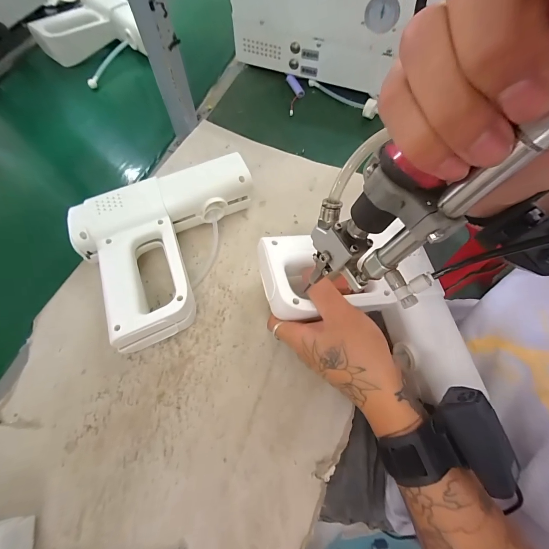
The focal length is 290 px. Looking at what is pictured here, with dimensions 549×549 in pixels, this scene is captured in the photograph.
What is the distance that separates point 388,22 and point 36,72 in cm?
65.9

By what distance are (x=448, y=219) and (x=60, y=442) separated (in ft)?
1.25

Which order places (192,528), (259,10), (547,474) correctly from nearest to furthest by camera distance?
(547,474) → (192,528) → (259,10)

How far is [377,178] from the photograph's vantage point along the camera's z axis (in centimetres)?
13.7

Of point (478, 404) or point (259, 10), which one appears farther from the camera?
point (259, 10)

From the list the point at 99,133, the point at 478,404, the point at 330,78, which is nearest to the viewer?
the point at 478,404

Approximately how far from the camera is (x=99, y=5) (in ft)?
1.82

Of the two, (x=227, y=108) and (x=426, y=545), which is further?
(x=227, y=108)

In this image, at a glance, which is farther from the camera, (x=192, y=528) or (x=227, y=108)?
(x=227, y=108)

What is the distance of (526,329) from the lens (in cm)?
27.8

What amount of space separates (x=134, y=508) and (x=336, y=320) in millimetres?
252

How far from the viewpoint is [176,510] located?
0.873 feet

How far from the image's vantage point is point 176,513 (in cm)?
26.5

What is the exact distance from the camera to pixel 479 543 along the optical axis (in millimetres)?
200

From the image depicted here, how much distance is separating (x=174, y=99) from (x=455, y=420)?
47.2 centimetres

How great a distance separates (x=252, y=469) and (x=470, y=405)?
20.2 centimetres

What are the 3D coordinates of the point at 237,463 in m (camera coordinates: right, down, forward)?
(-0.036, 0.184, 0.286)

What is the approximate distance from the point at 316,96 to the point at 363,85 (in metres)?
0.08

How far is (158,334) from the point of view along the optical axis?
30.5 cm

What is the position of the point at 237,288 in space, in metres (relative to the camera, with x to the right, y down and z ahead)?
(-0.045, 0.017, 0.361)

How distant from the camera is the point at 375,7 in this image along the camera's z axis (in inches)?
15.52

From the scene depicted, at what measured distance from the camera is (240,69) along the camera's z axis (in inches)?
20.87

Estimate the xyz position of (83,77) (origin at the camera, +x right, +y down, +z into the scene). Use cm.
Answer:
(-40.3, -41.7, 62.1)
